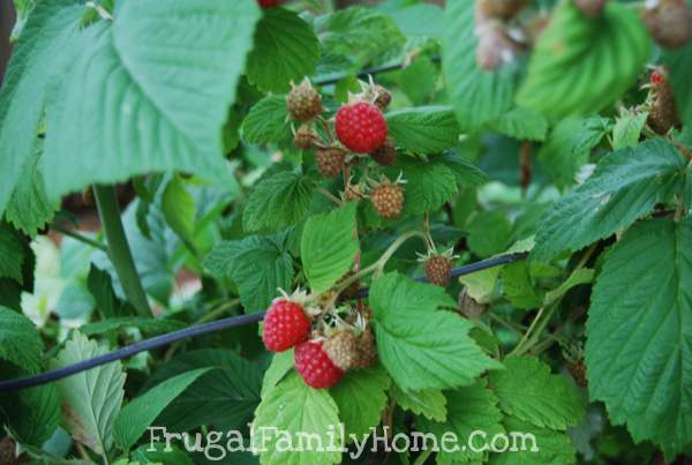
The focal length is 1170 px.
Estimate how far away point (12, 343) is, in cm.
45.2
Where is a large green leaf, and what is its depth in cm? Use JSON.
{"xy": [611, 197], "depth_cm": 43.0}
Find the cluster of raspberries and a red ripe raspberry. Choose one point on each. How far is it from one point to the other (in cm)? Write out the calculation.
Cluster of raspberries: pixel (350, 139), depth ≈ 41.7 cm
Red ripe raspberry: pixel (361, 127), depth ≈ 41.5 cm
Gap across the image ≈ 0.6 cm
Depth gap = 41.7 − 41.5 = 0.2 cm
Distance = √(gap across the image² + depth gap²) = √(0.6² + 0.2²) = 0.6 cm
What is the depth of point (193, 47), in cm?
34.1
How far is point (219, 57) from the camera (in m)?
0.33
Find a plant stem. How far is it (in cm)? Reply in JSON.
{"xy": [120, 248], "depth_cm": 55.1}
